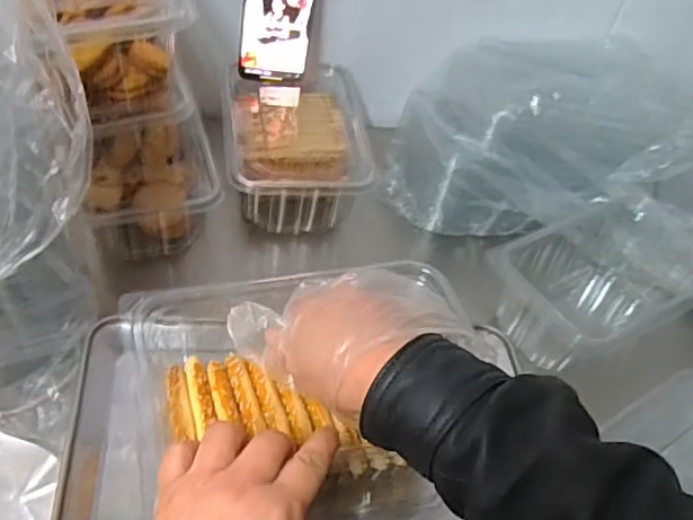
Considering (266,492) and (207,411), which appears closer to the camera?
(266,492)

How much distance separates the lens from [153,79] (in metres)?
0.56

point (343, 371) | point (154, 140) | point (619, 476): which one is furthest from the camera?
point (154, 140)

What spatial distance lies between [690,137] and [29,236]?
2.141ft

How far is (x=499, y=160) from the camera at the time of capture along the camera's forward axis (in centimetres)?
70.7

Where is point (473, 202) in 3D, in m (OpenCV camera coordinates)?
(0.139, -0.061, 0.737)

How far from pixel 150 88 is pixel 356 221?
30.7 centimetres

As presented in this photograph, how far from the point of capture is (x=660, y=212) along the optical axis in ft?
2.40

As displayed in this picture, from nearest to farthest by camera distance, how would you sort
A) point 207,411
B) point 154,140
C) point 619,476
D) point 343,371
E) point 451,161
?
point 619,476 → point 343,371 → point 207,411 → point 154,140 → point 451,161

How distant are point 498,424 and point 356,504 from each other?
0.680 ft

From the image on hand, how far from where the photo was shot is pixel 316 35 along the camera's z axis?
2.569ft

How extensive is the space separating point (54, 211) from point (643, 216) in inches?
23.45

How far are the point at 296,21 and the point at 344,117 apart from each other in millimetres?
119

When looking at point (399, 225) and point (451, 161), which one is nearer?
point (451, 161)

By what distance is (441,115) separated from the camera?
739 mm

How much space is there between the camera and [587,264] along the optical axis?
29.00 inches

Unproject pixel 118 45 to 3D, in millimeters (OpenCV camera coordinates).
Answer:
(-190, -176, 537)

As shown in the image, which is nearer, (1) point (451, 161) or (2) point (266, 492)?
(2) point (266, 492)

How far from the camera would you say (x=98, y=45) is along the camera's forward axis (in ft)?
1.71

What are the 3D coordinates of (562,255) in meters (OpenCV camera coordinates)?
(0.232, -0.002, 0.719)

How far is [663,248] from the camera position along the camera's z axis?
27.90 inches

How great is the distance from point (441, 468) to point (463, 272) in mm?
534

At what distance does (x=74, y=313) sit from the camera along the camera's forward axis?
0.54m
